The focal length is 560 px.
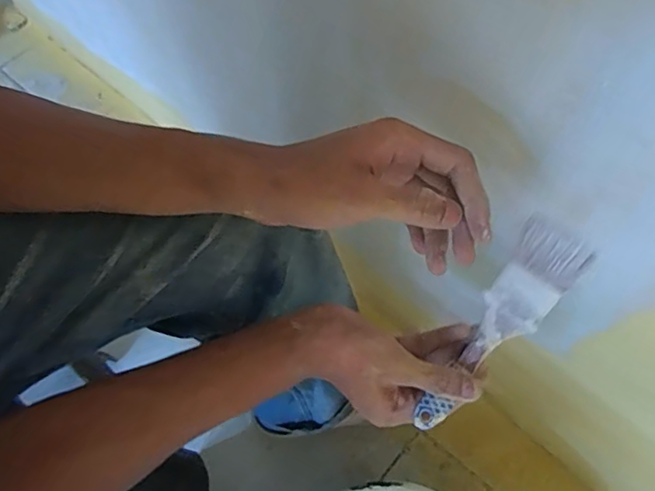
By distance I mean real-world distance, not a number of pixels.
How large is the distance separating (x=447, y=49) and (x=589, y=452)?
0.61m

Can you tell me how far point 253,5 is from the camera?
1.834ft

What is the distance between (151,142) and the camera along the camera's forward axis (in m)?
0.35

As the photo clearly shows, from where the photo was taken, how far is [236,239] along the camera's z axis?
1.315 ft

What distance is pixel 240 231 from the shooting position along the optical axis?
1.308 ft

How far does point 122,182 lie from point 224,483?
2.169 feet

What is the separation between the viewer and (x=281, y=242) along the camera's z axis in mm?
436

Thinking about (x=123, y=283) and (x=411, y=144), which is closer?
(x=411, y=144)

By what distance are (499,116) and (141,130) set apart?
9.77 inches

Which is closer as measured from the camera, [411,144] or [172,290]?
[411,144]

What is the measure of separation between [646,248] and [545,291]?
0.09 meters

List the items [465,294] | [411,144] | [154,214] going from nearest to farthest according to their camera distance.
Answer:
[411,144] → [154,214] → [465,294]

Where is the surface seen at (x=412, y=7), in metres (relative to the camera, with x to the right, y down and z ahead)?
(0.060, -0.166, 0.389)

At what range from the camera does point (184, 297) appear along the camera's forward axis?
426mm

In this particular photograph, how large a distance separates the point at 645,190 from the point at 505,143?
0.346 ft

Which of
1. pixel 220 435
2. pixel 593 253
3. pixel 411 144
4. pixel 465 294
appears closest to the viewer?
pixel 411 144

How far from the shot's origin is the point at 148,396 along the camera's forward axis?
15.36 inches

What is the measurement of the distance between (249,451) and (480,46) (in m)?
0.73

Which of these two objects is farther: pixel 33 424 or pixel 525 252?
pixel 525 252

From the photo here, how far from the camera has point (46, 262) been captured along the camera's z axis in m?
0.39

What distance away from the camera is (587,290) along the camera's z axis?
47.7 cm

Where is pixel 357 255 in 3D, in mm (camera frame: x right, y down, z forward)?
(41, 14, 756)

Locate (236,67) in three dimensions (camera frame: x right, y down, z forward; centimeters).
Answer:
(-11.2, -22.0, 69.4)
